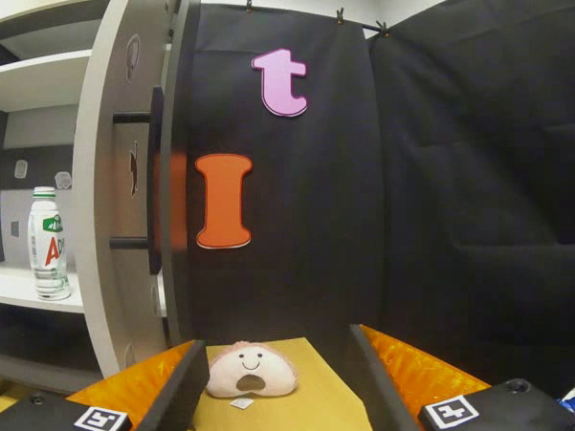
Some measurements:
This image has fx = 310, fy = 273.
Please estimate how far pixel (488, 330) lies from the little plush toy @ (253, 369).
approximately 73 centimetres
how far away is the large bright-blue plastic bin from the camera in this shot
not in frame
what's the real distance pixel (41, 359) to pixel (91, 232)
approximately 56 centimetres
